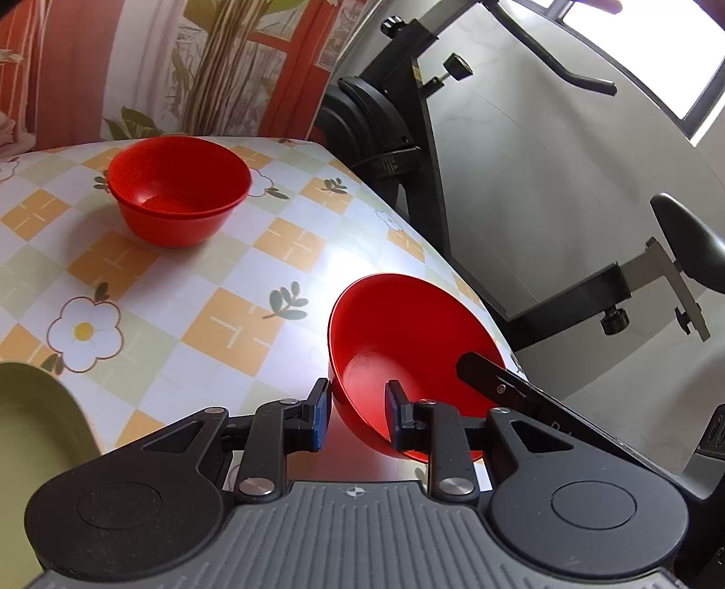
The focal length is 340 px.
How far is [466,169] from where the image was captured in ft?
2.666

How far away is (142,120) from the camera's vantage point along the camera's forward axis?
0.385 m

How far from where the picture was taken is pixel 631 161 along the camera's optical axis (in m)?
0.534

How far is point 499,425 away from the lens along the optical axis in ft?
0.271

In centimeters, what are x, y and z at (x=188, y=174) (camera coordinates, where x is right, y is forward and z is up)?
(-15.0, 26.2, 11.9)

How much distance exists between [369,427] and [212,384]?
0.366 ft

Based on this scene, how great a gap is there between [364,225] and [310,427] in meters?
0.306

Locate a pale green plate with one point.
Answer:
(32, 435)

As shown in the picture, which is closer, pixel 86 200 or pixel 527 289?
pixel 86 200

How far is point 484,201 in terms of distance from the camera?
816 mm

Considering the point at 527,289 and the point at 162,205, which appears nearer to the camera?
the point at 162,205

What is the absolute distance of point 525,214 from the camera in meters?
0.758

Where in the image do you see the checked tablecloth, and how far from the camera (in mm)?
(227, 326), 221 mm

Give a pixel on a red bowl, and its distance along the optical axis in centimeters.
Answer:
(408, 345), 21.2 centimeters

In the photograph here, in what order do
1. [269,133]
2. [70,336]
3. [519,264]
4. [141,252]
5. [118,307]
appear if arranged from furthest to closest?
[519,264], [269,133], [141,252], [118,307], [70,336]

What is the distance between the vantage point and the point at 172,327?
20.0 centimetres

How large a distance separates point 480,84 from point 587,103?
284 mm

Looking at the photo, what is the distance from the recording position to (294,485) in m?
0.060

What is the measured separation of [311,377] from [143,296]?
0.433ft

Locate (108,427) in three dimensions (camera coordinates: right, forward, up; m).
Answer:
(-0.138, 0.143, -0.067)
